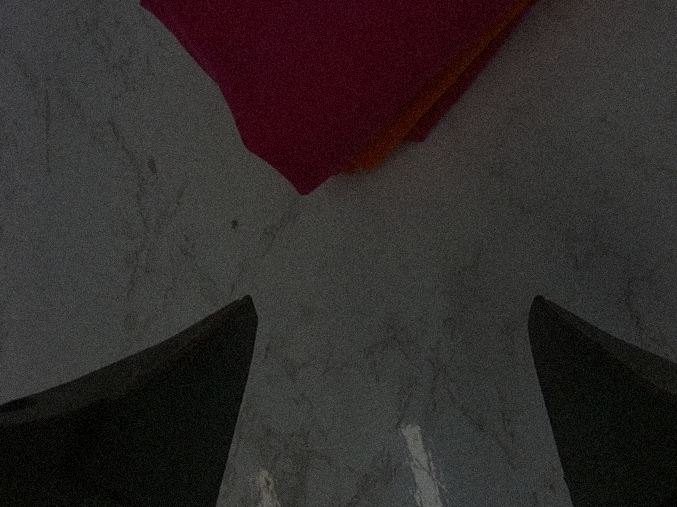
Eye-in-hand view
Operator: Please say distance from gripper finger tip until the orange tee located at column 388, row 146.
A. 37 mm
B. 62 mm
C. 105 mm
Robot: C
